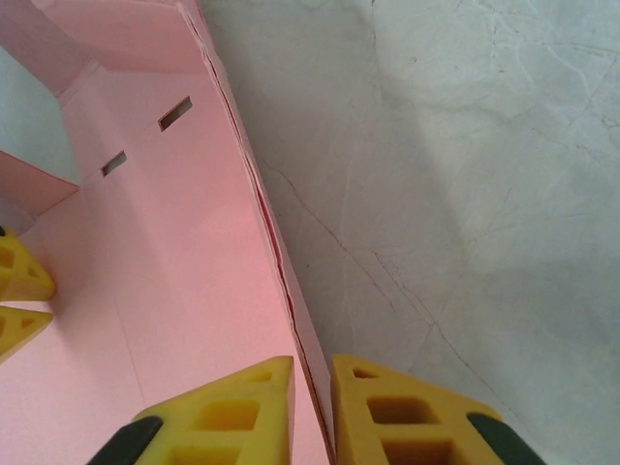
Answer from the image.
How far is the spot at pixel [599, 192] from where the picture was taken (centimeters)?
10.1
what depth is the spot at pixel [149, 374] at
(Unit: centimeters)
17.0
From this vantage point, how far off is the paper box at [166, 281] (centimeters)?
16.3
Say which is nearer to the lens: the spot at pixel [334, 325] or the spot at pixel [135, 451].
spot at pixel [135, 451]
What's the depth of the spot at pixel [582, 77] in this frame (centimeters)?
10.1
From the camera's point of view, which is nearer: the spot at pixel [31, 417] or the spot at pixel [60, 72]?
spot at pixel [60, 72]
